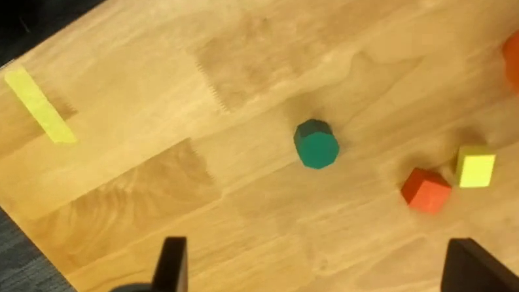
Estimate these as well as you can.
**Question:** What width must the gripper clear to close on the green block located at <317, 149> in centimeters?
**Answer:** 3.7 cm

**Question:** Estimate how far from the lens the green block located at <317, 149> is. Answer in centimeters.
**Answer:** 45.2 cm

